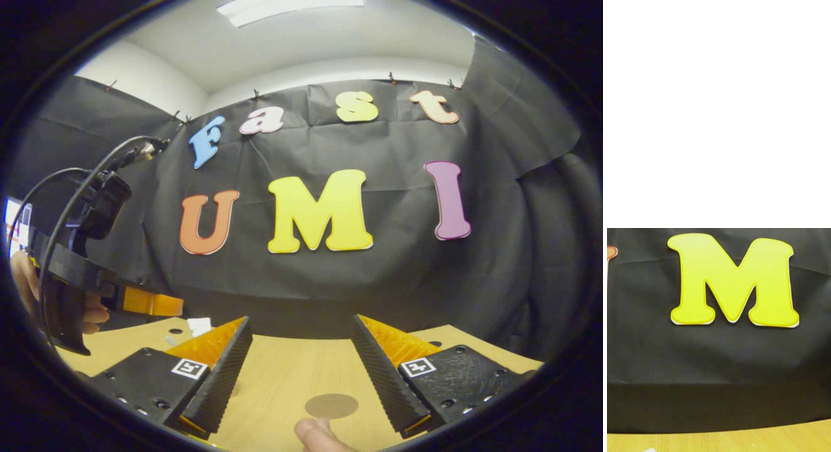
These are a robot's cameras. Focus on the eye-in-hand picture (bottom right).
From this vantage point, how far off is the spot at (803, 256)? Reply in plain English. The spot at (803, 256) sits about 0.591m away.
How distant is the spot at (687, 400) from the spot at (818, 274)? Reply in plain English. 0.575m or so.
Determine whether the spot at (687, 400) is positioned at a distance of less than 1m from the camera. yes
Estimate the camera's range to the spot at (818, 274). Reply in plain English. Roughly 0.595m from the viewpoint.
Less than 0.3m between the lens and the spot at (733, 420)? no
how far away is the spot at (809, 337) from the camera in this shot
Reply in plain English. It's about 0.591m away.
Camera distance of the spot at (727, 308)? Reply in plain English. It's roughly 0.557m from the lens.
